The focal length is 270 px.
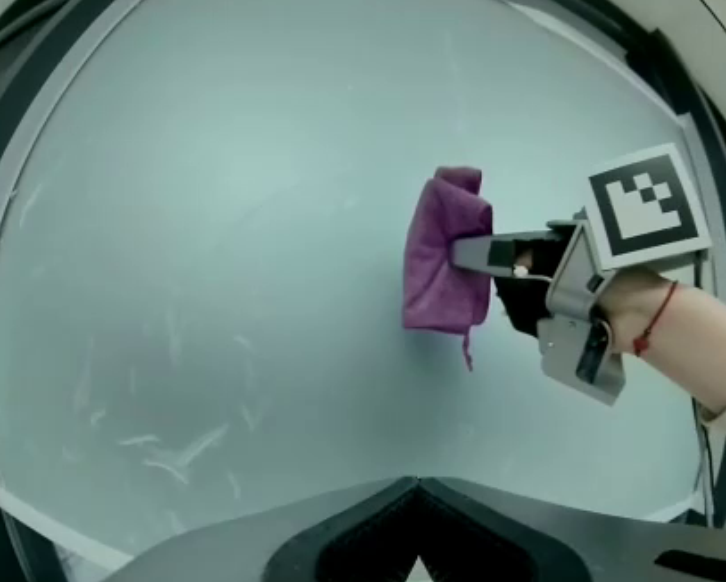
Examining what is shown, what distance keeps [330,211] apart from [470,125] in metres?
0.247

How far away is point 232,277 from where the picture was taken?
292 millimetres

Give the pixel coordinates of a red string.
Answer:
(659, 313)

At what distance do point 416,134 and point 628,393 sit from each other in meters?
0.518

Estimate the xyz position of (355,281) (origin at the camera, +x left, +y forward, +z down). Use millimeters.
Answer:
(8, 298, -11)

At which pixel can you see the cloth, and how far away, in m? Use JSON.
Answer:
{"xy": [445, 249], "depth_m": 0.237}

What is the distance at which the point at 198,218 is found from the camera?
0.305m

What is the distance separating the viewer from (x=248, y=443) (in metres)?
0.254

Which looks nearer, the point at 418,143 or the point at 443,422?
the point at 443,422

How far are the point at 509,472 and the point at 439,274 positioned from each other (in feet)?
0.883

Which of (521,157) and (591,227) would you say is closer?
(591,227)

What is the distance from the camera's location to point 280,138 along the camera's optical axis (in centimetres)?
33.3

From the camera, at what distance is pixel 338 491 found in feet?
0.809

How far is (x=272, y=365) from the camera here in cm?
27.4

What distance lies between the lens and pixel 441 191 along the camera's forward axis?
218 mm

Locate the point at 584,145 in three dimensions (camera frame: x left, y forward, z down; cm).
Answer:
(-38.6, 38.3, -29.2)

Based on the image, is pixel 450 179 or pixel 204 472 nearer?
pixel 450 179

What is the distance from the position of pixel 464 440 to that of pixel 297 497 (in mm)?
205

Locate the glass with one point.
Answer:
(193,213)

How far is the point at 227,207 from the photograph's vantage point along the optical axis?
309 millimetres
